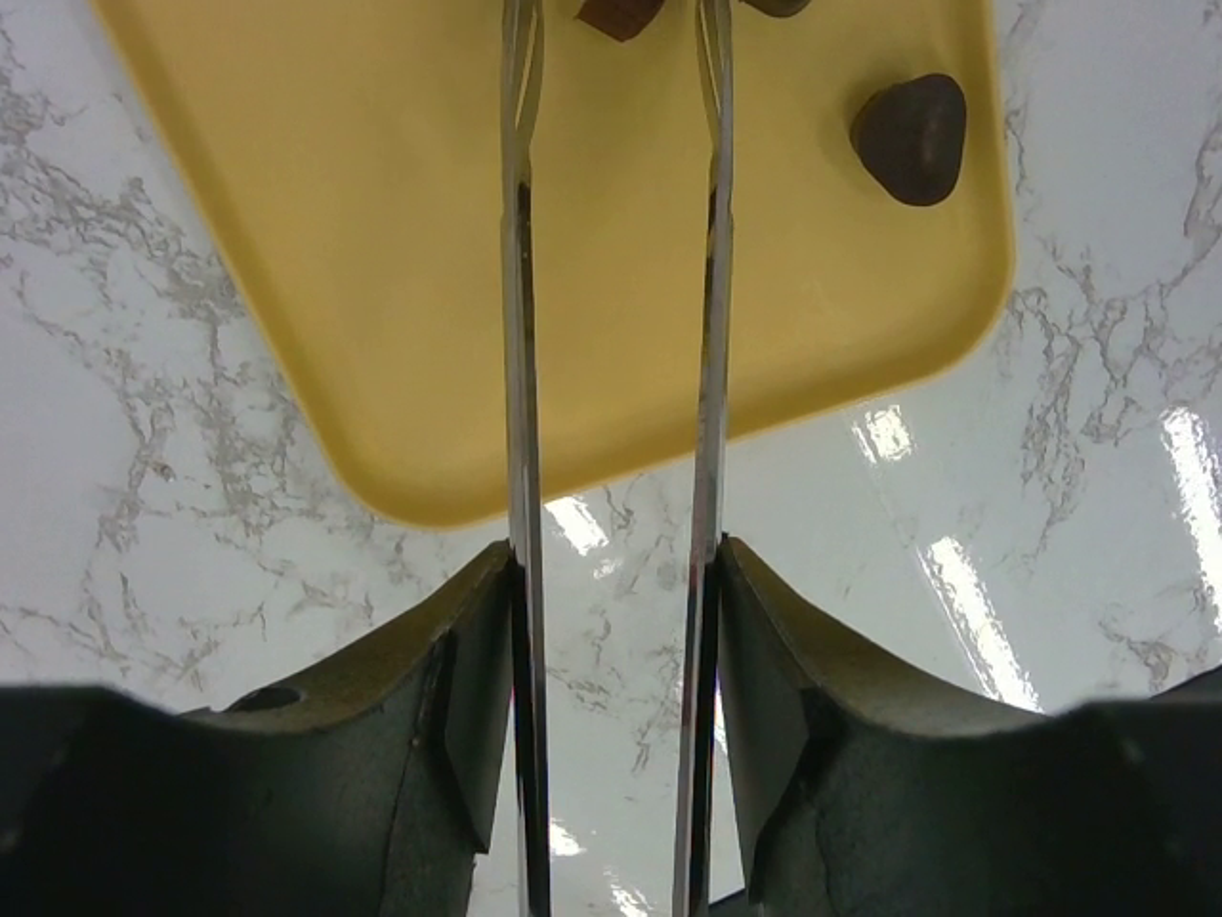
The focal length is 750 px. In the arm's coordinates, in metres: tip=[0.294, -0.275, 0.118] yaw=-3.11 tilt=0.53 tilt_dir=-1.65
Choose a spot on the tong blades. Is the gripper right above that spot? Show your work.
Tong blades: pixel (520, 383)
Going straight down, the gripper lands at: (596, 411)
Gap right in the picture ≈ -0.025 m
Gap up in the picture ≈ 0.011 m
Picture right, in the arm's axes = (cos(yaw), sin(yaw)) = (cos(-3.11), sin(-3.11)) = (-1.000, -0.032)
Picture up, in the arm's axes = (-sin(yaw), cos(yaw)) = (0.032, -1.000)
Move = gap right · picture right + gap up · picture up = -0.025 · (-1.000, -0.032) + 0.011 · (0.032, -1.000) = (0.025, -0.010) m
Goal = tip + move = (0.294, -0.275) + (0.025, -0.010) = (0.319, -0.285) m
Length of the move = √(0.025² + (-0.010)²) = 0.027 m
Lined up (within 0.02 m)? 0.027 ≥ 0.02, so no
